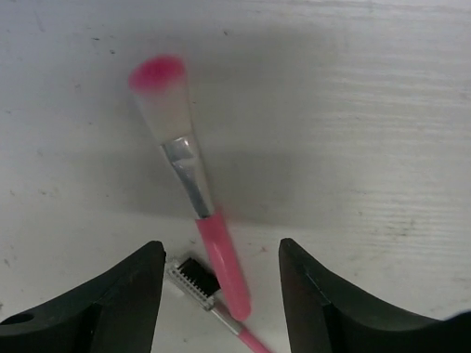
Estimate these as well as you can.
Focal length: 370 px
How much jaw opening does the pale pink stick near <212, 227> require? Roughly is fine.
0.01 m
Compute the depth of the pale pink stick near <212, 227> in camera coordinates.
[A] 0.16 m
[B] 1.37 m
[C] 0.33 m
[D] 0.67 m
[A] 0.16 m
